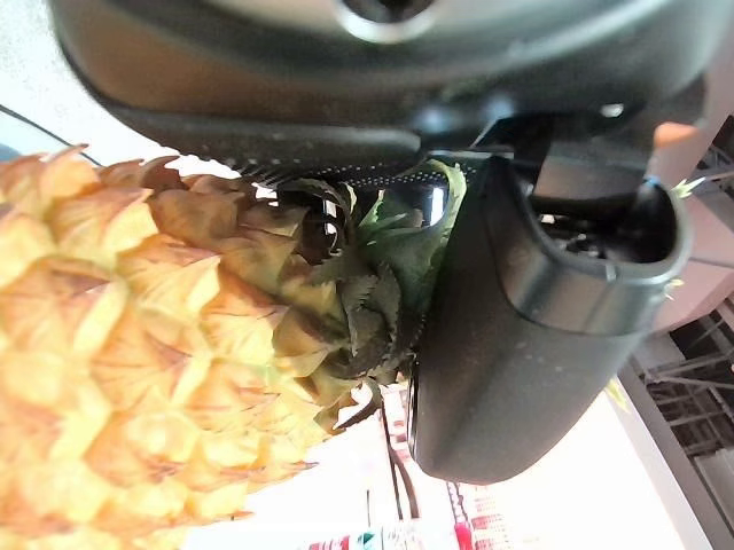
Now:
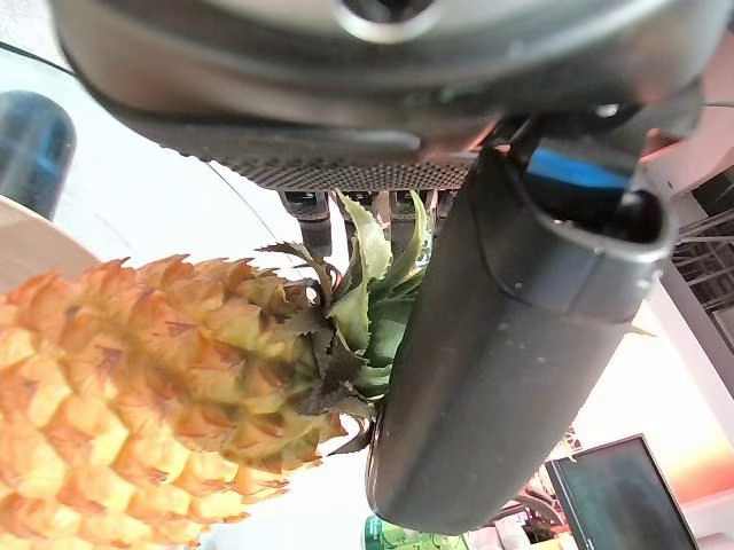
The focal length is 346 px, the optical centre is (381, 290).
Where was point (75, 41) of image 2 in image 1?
on the gripper
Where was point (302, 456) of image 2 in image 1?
moved
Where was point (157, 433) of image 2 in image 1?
moved
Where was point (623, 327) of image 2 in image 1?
on the gripper
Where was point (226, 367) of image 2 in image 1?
moved
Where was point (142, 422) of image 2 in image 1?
moved
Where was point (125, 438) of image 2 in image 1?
moved
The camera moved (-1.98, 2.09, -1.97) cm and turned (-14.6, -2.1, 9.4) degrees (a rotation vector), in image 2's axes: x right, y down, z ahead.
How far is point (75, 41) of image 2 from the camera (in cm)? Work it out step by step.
Match in image 1: it moves with the camera, so can't triangulate
Depth by eye ≈ 4.1 cm
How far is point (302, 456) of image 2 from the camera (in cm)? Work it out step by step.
Match in image 1: it moved, so can't triangulate
Depth by eye ≈ 9.1 cm
